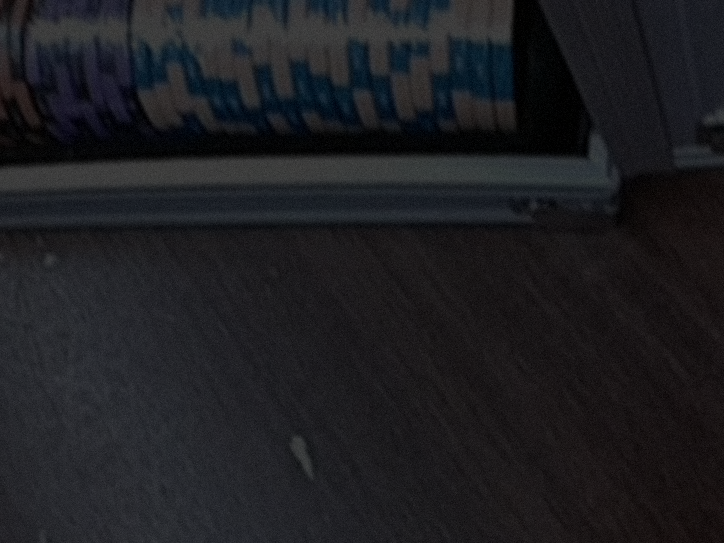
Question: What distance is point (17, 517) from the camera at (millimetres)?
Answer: 190

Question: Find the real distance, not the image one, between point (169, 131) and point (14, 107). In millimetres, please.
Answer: 34

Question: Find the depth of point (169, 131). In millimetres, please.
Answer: 167

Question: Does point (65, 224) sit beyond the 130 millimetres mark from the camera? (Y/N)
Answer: Y.

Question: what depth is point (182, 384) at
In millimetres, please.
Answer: 186

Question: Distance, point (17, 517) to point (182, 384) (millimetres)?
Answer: 52

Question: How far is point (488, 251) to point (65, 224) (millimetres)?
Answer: 95

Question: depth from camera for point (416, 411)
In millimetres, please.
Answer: 171

